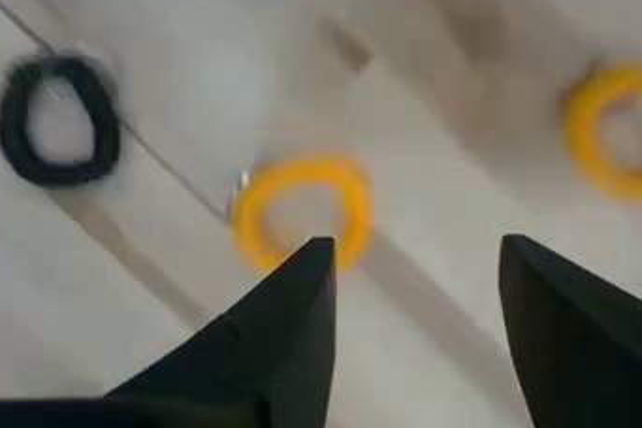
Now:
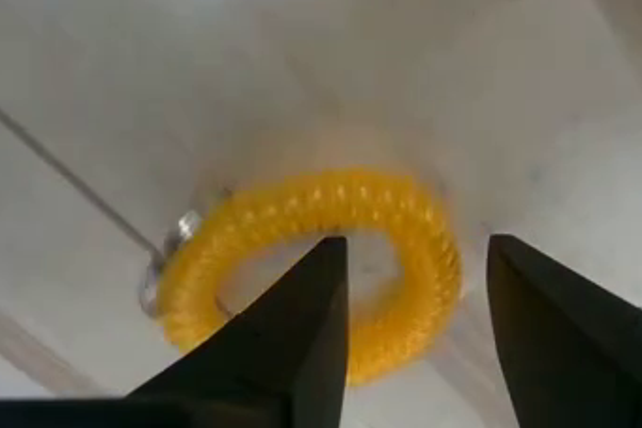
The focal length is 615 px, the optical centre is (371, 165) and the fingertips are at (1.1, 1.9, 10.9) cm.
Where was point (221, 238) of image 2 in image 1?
[259, 188]
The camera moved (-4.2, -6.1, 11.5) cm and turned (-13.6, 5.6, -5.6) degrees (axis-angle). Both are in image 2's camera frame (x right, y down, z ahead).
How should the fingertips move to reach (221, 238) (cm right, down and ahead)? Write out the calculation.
In image 1: (259, 188)
Lens distortion: small
Without the rotation = (259, 188) rotated by (13.6, -5.6, 5.6) degrees = (198, 25)
Disparity in y = 25 − 238 = -213 px
Pixels from centre = 25 − 165 = -140 px
Depth = (focal length × move down − pixels from centre × move ahead) / disparity = (615 × (-6.1) − (-140) × 11.5) / (-213) = (-3751.5 − (-1610)) / (-213) = -2141.5 / (-213) = 10.1 cm
Right of the camera = (x − centre x) × depth / focal length = (221 − 371) × 10.1 / 615 = -2.5 cm
Down from the camera = (y − centre y) × depth / focal length = (238 − 165) × 10.1 / 615 = 1.2 cm
From the fingertips = (right, down, depth) − fingertips = (-2.5, 1.2, 10.1) − (1.1, 1.9, 10.9) = (-3.6, -0.7, -0.8) cm
Between the fingers? maybe
